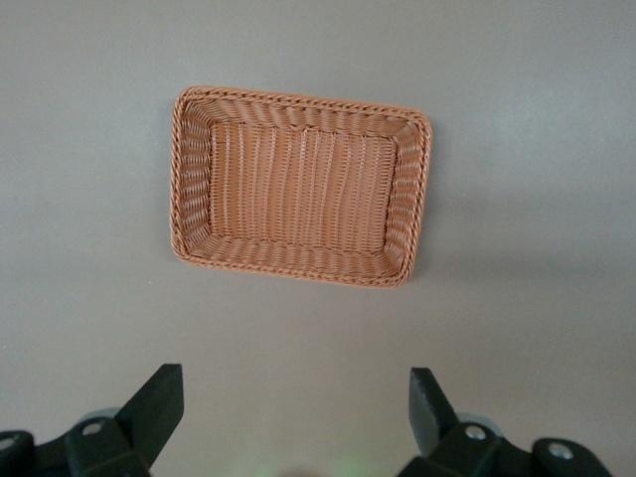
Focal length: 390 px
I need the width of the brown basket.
The span of the brown basket from edge to edge is 24 centimetres.
